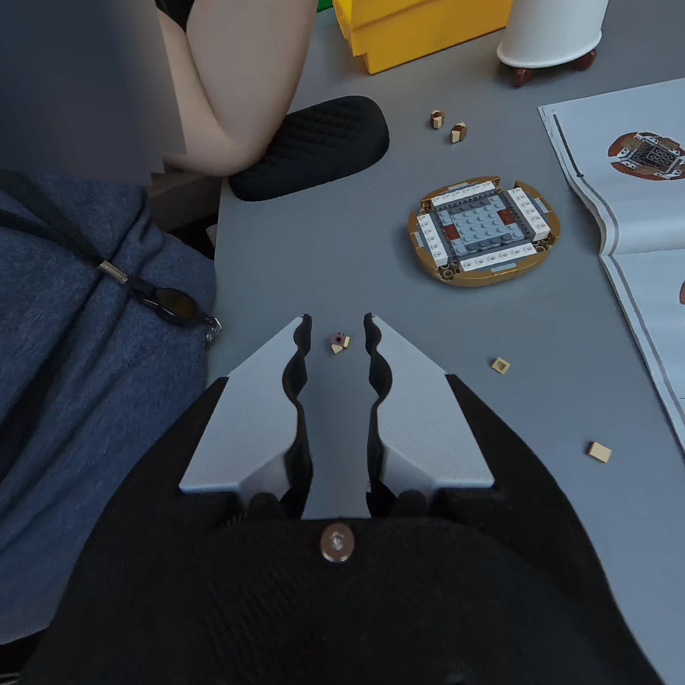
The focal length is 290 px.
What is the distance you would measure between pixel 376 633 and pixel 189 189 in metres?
0.48

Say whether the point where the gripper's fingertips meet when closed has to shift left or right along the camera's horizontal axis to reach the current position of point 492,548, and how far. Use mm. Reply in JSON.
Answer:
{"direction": "right", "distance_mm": 27}

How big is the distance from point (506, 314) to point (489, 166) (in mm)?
158

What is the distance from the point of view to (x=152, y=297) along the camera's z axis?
0.607ft

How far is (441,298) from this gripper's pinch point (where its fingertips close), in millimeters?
100

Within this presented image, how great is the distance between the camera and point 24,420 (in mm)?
130

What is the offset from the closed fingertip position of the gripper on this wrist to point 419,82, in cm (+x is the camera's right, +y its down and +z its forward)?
(9.6, -30.4, 19.8)

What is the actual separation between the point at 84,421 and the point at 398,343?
169 millimetres

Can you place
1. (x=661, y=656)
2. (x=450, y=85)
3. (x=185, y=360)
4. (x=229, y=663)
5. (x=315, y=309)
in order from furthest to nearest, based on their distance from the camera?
1. (x=450, y=85)
2. (x=315, y=309)
3. (x=185, y=360)
4. (x=661, y=656)
5. (x=229, y=663)

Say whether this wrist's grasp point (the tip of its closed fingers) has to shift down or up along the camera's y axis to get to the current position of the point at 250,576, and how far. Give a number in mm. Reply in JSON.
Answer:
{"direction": "down", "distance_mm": 51}

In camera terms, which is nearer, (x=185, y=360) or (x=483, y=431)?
(x=483, y=431)

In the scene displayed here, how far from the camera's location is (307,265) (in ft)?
0.85

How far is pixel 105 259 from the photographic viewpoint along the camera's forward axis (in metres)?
0.17

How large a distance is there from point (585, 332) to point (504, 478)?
17.0 centimetres

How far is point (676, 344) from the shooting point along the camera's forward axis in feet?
0.55

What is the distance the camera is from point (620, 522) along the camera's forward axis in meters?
0.14

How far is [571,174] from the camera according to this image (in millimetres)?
236

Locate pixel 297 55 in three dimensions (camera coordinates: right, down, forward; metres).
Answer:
(-0.037, -0.236, 0.237)

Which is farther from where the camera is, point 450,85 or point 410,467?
point 450,85

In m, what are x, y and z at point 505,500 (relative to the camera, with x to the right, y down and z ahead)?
(0.034, 0.033, 0.060)

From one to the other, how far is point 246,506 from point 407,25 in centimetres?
51.1

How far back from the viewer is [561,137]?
25.8cm

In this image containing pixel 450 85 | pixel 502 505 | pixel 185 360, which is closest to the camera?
pixel 502 505

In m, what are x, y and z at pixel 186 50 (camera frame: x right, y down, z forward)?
(-0.131, -0.246, 0.243)

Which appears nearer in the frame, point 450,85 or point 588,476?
point 588,476

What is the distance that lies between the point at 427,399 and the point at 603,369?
0.15 meters

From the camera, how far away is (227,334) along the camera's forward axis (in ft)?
0.80
